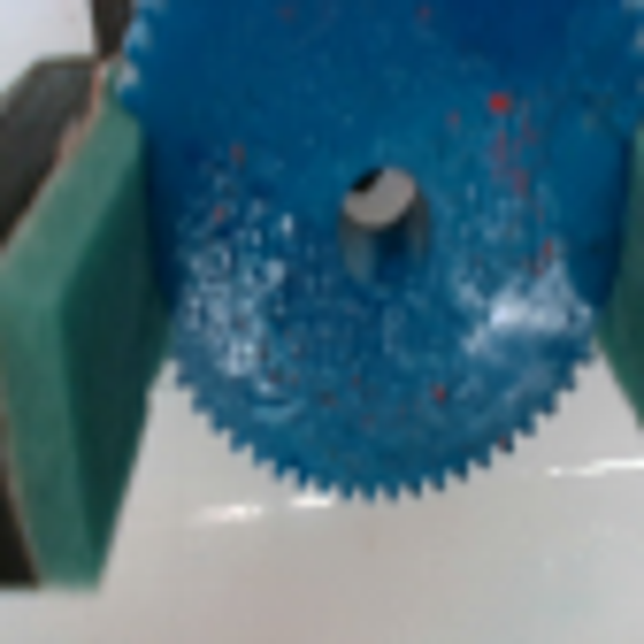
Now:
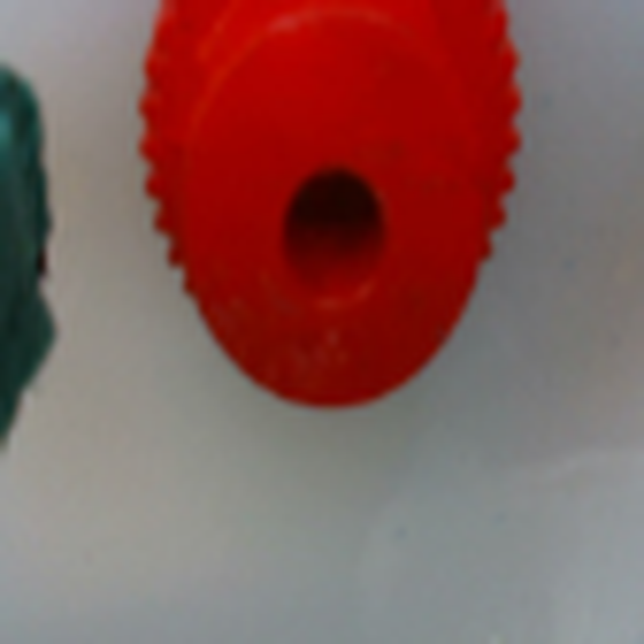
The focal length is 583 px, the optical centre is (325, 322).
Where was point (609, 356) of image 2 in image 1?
out of view
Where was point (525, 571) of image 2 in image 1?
out of view
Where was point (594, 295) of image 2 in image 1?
out of view
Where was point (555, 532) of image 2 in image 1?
out of view
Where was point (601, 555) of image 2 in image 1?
out of view
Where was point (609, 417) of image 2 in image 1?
out of view
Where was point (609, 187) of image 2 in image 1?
out of view
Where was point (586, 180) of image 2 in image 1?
out of view
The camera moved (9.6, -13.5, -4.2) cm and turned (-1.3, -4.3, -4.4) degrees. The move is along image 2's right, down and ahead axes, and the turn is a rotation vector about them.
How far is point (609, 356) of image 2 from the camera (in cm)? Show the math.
Same point in image 1: out of view, so can't triangulate
Depth ≈ 30.1 cm
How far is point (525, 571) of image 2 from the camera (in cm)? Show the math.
Same point in image 1: out of view, so can't triangulate
Depth ≈ 33.7 cm
